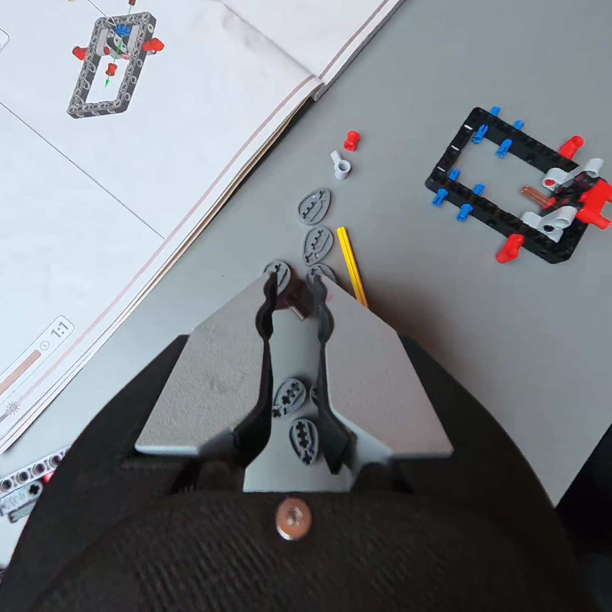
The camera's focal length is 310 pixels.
1. distance from camera to point (514, 326), in cm? Leave out the unit.
17.7
2. Can you see whether point (265, 300) or point (451, 140) is farther from the camera?
point (451, 140)
3. Distance of point (238, 234) relative to point (420, 61), in cm? Leave out the unit.
15.6
4. Point (178, 221) and point (420, 61): which one is nearer to the camera?
point (178, 221)
